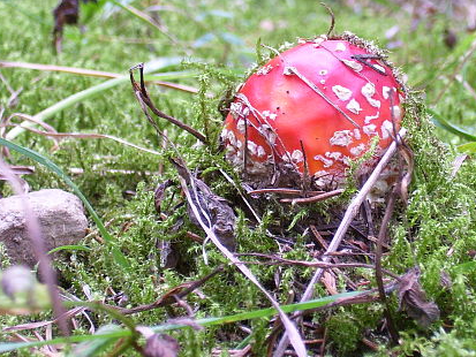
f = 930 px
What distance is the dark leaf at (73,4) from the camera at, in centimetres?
44.6 cm
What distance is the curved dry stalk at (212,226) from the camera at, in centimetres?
29.0 cm
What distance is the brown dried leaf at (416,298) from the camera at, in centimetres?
26.4 cm
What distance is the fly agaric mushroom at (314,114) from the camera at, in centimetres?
29.5 cm
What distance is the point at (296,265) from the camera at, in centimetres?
28.6 cm
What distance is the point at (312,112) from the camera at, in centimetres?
29.6 cm
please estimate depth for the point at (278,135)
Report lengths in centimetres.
29.8 cm
